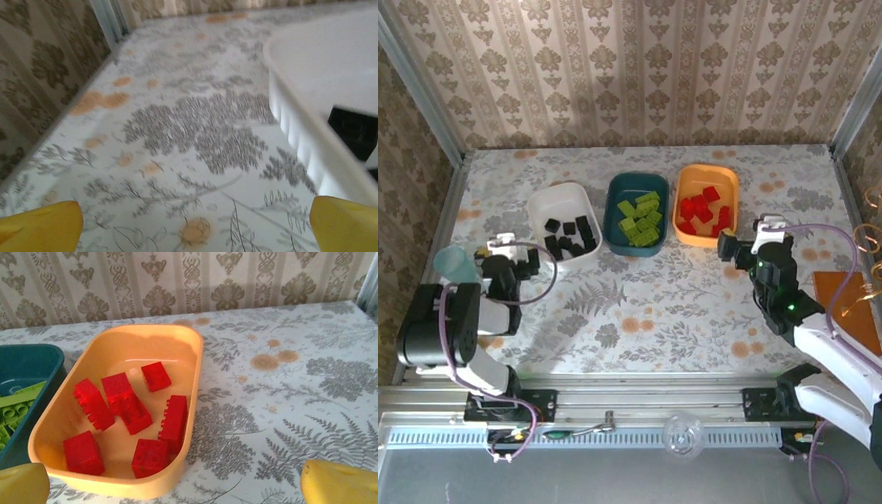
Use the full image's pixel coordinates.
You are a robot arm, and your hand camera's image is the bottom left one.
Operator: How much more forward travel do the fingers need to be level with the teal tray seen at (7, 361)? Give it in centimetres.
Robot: 30.1
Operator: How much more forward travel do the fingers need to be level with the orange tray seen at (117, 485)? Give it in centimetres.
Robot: 8.5
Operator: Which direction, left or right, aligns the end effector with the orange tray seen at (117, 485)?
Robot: left
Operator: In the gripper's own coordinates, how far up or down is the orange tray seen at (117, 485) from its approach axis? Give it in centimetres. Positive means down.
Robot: +10.0
